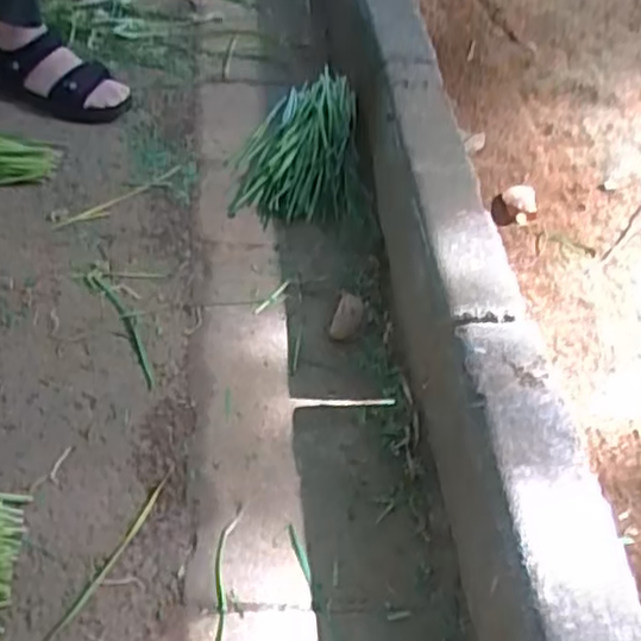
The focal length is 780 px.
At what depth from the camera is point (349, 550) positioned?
74.1 centimetres

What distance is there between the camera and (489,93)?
1.307 metres

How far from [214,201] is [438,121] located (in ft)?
1.011

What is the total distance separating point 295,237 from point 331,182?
0.331ft

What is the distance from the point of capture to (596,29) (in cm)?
153.9

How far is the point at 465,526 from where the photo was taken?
74.3 centimetres

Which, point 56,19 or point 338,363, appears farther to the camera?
point 56,19

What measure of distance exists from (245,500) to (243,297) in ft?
0.929

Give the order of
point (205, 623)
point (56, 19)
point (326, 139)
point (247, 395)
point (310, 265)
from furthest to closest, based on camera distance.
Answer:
point (56, 19)
point (326, 139)
point (310, 265)
point (247, 395)
point (205, 623)

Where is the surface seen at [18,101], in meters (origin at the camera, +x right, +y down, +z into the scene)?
(-0.453, -0.328, 1.174)

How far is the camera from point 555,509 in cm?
65.1

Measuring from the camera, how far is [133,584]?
67.6 centimetres

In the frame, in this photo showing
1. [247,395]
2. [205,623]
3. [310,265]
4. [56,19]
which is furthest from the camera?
[56,19]

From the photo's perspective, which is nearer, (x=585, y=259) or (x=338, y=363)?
(x=338, y=363)

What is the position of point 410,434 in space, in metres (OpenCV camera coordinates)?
(0.096, 0.122, 0.839)

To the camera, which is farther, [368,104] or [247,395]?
[368,104]

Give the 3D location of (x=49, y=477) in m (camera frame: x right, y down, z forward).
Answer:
(-0.264, 0.152, 0.737)

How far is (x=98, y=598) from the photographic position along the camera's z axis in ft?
2.162

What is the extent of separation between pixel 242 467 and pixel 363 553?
148mm

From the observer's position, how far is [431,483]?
81.4 centimetres

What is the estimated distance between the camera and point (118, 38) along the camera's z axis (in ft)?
4.459

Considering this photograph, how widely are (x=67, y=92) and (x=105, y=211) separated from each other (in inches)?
9.27

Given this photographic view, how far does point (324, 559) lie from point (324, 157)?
24.00 inches
